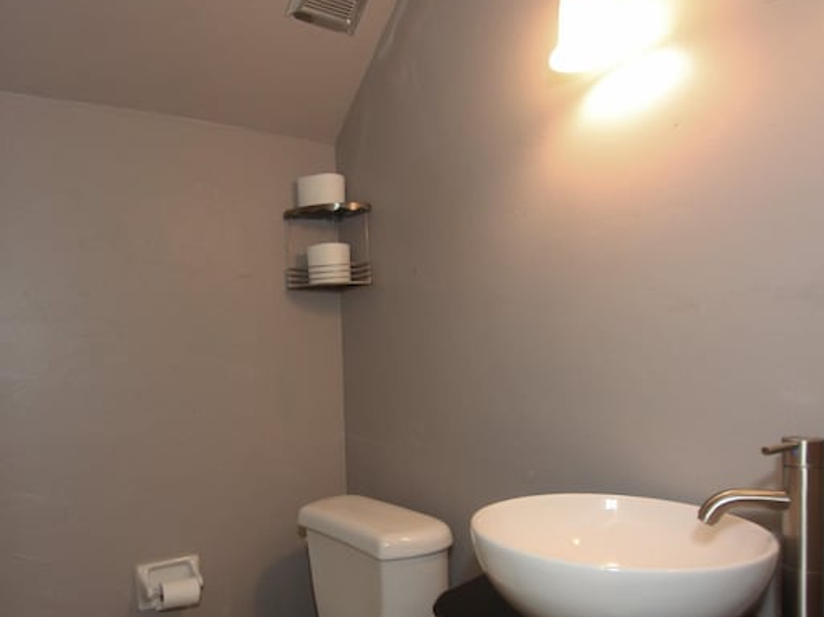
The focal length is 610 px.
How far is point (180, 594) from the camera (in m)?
1.695
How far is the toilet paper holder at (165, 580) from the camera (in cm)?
175.6
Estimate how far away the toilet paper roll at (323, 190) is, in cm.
189.0
